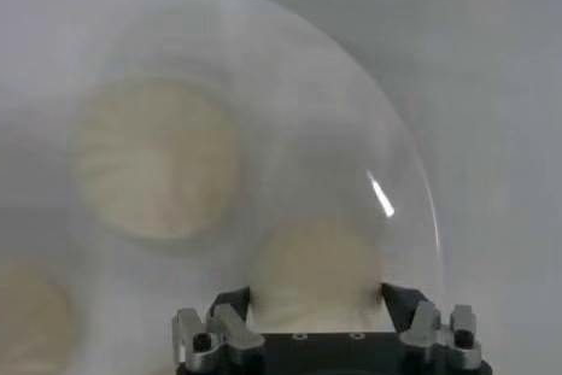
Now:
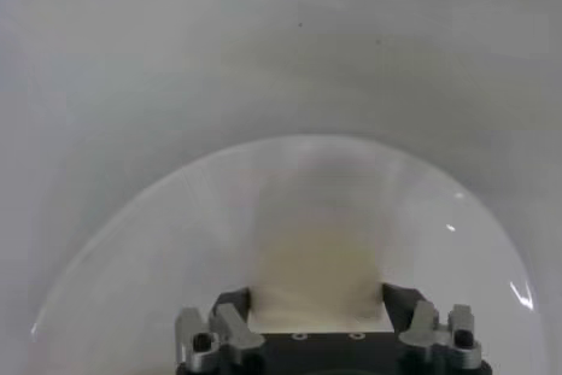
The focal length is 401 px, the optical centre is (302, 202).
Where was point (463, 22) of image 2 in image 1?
out of view
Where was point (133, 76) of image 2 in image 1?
out of view
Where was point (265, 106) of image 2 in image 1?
out of view
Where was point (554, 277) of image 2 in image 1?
[449, 152]
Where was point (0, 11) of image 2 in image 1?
out of view
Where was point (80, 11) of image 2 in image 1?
out of view
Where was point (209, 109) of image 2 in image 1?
out of view
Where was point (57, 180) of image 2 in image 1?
out of view
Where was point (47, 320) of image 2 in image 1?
out of view
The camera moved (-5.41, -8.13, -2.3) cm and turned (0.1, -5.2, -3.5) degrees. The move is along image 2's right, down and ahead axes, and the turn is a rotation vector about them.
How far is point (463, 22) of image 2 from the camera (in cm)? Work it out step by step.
Match in image 1: out of view, so can't triangulate
Estimated depth ~ 26.4 cm
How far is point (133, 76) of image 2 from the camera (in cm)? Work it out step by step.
Match in image 1: out of view, so can't triangulate
Estimated depth ~ 22.1 cm
